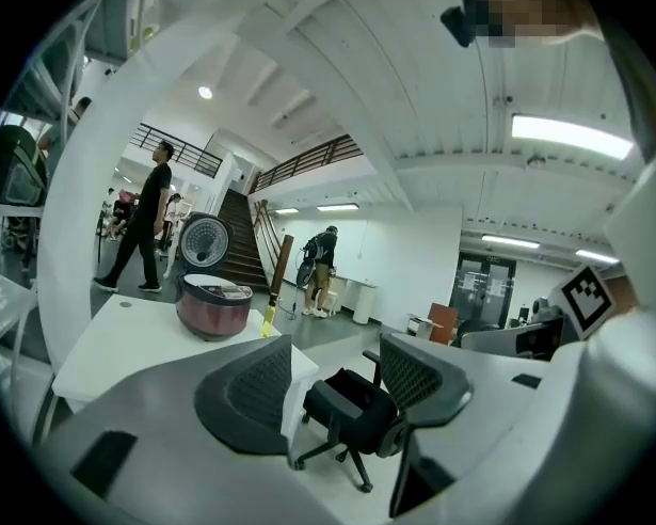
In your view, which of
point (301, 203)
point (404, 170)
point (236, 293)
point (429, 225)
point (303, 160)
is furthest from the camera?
point (301, 203)

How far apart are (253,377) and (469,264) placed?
5.58 meters

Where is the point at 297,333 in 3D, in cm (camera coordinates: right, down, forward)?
(-38.3, 86.9, 187.0)

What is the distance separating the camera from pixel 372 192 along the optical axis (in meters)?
3.05

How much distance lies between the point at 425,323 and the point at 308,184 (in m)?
3.41

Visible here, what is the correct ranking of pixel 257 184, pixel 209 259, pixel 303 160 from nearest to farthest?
pixel 209 259
pixel 303 160
pixel 257 184

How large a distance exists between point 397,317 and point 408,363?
3118mm

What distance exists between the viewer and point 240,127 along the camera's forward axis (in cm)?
435.0

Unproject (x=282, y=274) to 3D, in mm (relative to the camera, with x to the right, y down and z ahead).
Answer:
(-937, 252, 3229)

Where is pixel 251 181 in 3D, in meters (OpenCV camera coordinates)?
(-3.116, -3.217, 5.755)

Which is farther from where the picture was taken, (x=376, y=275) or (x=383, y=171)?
(x=376, y=275)

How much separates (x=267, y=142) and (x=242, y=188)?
201.6 cm

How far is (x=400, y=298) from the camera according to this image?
2790mm

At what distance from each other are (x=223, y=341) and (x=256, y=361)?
2.112 ft

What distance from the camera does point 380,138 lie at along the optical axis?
60.88 inches

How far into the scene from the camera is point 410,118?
1.22 meters

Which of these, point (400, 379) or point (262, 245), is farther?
point (262, 245)

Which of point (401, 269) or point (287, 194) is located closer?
point (401, 269)

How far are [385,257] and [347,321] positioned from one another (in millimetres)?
1467

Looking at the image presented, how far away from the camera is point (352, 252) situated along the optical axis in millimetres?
3623

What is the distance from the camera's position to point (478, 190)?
174.9cm

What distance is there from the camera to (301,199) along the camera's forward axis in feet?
13.80

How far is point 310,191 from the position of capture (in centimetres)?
350.7
